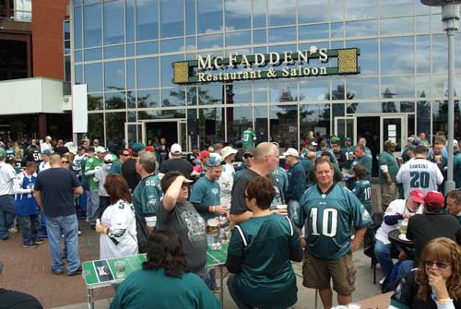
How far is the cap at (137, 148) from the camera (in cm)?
545.0
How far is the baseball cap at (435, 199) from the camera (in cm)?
378.0
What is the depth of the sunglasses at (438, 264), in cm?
213.0
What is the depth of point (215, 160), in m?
4.080
